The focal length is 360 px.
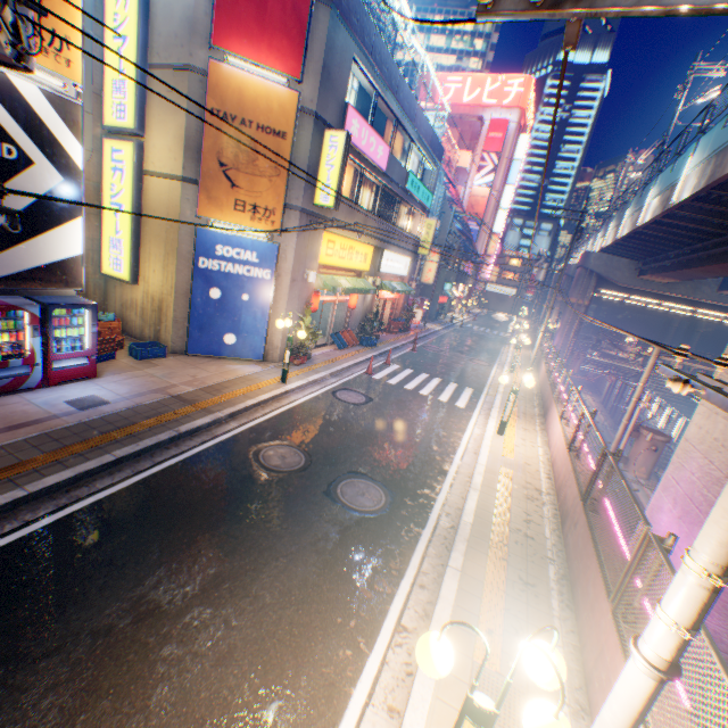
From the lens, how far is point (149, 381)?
1040cm

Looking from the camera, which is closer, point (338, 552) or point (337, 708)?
point (337, 708)

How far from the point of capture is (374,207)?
774 inches

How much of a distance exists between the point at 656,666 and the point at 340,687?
133 inches

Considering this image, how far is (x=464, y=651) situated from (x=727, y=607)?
13.7 feet

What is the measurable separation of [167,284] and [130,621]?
34.8 feet

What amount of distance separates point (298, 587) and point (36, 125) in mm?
10656

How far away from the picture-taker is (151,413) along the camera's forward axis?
8766 millimetres

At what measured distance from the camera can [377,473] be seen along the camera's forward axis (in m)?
8.69

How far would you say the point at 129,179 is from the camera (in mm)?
11859

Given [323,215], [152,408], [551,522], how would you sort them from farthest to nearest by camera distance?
[323,215]
[152,408]
[551,522]

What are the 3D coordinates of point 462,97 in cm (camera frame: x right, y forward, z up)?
(1441, 5331, 3907)

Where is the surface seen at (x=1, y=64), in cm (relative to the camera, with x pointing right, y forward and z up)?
(-538, 540, 445)

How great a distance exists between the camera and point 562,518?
7801mm

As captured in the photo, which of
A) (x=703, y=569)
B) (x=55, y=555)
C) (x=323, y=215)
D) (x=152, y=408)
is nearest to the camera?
(x=703, y=569)

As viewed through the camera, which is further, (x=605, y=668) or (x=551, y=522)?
(x=551, y=522)

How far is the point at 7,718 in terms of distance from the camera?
3.42 m

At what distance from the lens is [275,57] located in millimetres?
11023

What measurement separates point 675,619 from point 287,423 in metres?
8.84

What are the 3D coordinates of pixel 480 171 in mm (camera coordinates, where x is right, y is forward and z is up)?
(17077, 53312, 28239)

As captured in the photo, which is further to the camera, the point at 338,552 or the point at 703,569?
the point at 338,552

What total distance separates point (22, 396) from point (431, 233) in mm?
24150

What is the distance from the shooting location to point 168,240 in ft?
39.5
